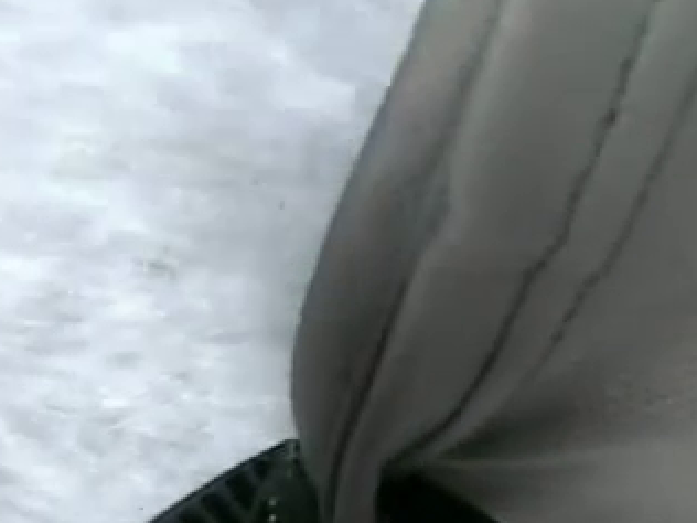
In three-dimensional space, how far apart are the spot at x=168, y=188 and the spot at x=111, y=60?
1.4 centimeters

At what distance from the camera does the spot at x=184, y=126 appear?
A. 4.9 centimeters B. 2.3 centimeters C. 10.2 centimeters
C

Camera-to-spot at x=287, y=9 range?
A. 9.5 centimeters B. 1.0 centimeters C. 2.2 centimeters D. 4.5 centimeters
A

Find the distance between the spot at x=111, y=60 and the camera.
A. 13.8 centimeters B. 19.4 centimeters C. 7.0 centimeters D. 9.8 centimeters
D

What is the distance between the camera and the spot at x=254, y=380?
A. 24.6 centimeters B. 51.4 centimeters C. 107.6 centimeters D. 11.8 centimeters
D

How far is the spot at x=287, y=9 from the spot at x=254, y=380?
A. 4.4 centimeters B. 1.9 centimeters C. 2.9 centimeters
A

